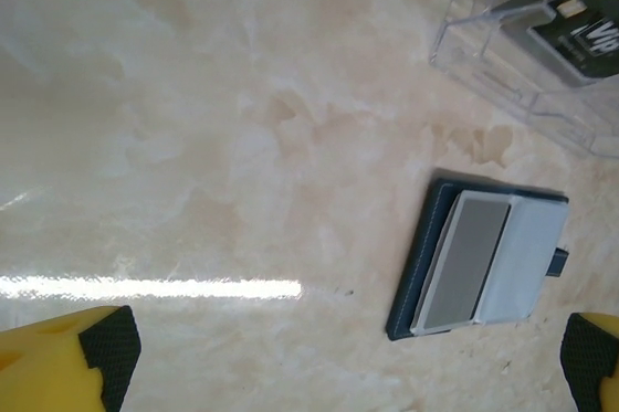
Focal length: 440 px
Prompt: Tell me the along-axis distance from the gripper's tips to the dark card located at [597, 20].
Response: ~142 mm

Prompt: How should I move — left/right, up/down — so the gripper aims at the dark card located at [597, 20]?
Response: Right 115 mm, up 48 mm

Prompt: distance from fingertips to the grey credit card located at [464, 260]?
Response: ~195 mm

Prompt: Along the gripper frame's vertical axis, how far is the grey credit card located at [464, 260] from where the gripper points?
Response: Down 97 mm

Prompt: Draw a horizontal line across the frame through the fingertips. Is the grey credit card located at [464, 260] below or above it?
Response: Above

